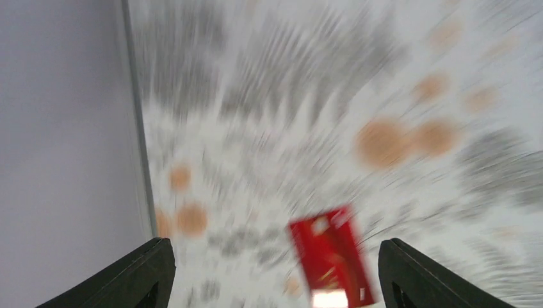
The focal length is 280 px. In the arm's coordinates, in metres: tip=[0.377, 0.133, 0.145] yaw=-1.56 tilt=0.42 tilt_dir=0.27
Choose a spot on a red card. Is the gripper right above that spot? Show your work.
Red card: at (324, 237)
Where the gripper would land: (297, 189)
Gap right in the picture ≈ 0.023 m
Gap up in the picture ≈ -0.041 m
Picture right, in the arm's axes = (cos(yaw), sin(yaw)) = (cos(-1.56), sin(-1.56)) = (0.011, -1.000)
Picture up, in the arm's axes = (-sin(yaw), cos(yaw)) = (1.000, 0.011)
Move = gap right × picture right + gap up × picture up = 0.023 × (0.011, -1.000) + (-0.041) × (1.000, 0.011) = (-0.041, -0.023) m
Goal = tip + move = (0.377, 0.133) + (-0.041, -0.023) = (0.336, 0.110) m
Length of the move = √((-0.041)² + (-0.023)²) = 0.047 m
Lined up (within 0.02 m)? 0.047 ≥ 0.02, so no
